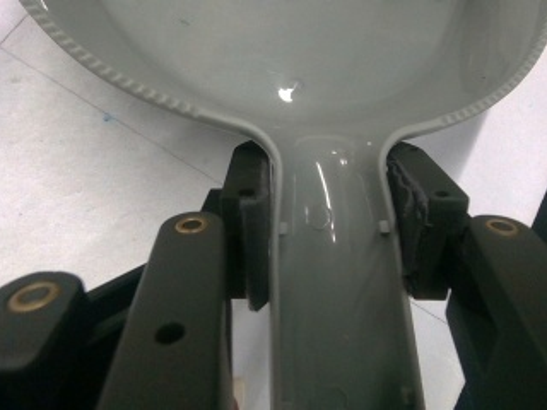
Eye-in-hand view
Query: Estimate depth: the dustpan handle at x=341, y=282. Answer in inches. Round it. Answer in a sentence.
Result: From where the picture was taken, the dustpan handle at x=341, y=282 is about 3 inches away.
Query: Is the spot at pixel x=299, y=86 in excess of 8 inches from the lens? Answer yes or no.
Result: No.
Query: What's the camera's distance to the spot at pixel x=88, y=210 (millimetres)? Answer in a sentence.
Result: The distance between the lens and the spot at pixel x=88, y=210 is 125 millimetres.
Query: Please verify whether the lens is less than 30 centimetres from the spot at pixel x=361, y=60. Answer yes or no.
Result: Yes.
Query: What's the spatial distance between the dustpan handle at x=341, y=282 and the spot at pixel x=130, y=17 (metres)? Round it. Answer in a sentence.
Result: The real-world distance between the dustpan handle at x=341, y=282 and the spot at pixel x=130, y=17 is approximately 0.11 metres.
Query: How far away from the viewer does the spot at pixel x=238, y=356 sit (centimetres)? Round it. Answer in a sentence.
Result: In camera coordinates, the spot at pixel x=238, y=356 has a depth of 12 centimetres.
